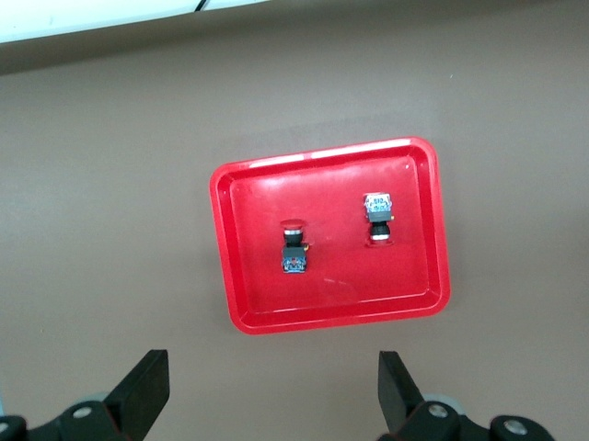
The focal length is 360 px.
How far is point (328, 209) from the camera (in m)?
0.547
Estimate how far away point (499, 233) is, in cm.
53.2
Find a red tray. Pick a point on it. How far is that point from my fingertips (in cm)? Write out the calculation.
Where the fingertips would meet: pixel (275, 359), depth: about 16.4 cm
Red tray: pixel (354, 280), depth: about 55.5 cm
Forward = object depth - fingertip depth = 55.5 - 16.4 = 39.1 cm
Right of the fingertips: about 10.0 cm
Down from the fingertips: about 2.5 cm
Distance = sqrt(forward^2 + right^2 + down^2) = sqrt(39.1^2 + 10.0^2 + 2.5^2) = 40.4 cm
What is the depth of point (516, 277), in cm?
53.7
